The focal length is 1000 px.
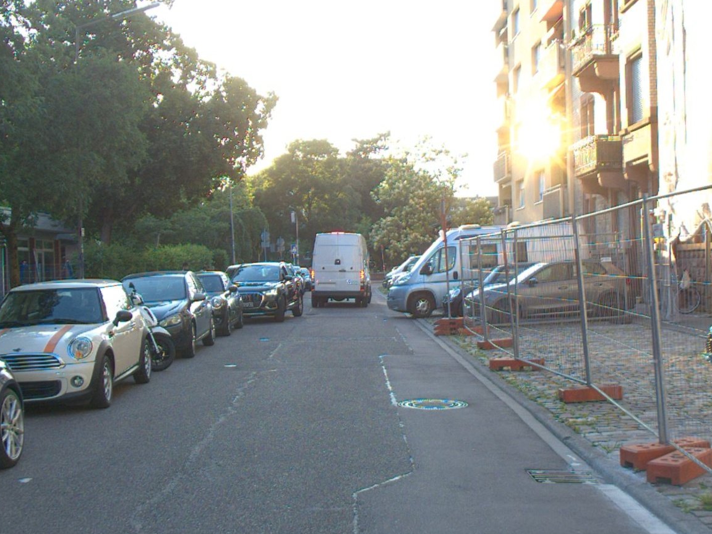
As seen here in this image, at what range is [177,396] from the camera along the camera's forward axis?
12.5 meters

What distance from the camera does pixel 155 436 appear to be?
942cm

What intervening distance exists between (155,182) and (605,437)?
94.9 ft

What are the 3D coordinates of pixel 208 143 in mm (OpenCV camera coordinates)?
(-5542, -4423, 37780)

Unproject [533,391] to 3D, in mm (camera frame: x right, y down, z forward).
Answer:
(2169, 1455, 12166)

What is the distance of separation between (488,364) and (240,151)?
2579 cm

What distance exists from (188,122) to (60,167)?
1468 cm

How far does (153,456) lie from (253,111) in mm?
30972

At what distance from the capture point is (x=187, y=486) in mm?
7189

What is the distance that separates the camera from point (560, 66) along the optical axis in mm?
39474

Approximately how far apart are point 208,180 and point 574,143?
14.5 metres

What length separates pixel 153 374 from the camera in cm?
1420

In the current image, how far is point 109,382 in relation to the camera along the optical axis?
11574mm

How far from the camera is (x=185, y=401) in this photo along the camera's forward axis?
11867mm

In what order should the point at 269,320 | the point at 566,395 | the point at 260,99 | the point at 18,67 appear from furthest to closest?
the point at 260,99 > the point at 269,320 > the point at 18,67 > the point at 566,395

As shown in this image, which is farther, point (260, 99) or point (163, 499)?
point (260, 99)

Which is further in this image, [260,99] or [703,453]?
[260,99]

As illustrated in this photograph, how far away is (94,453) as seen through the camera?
8738 millimetres

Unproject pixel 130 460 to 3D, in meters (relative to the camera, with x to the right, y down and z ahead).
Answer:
(-1.85, 1.51, 8.21)

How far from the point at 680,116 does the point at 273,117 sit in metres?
19.6

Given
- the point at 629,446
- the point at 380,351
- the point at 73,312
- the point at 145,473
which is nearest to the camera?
the point at 145,473

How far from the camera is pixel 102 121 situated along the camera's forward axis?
26.8 metres

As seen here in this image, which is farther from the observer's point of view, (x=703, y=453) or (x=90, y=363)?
(x=90, y=363)
